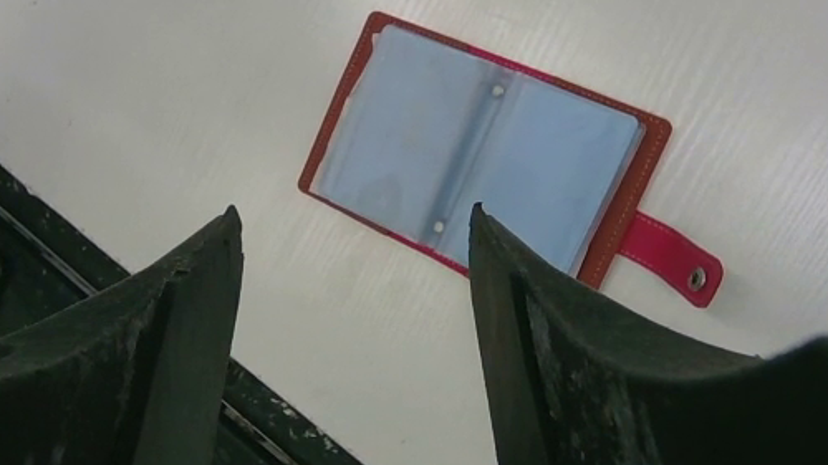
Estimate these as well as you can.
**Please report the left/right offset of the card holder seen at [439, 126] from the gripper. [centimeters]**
Right 3.6 cm.

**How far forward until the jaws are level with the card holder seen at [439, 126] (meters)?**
0.131 m.

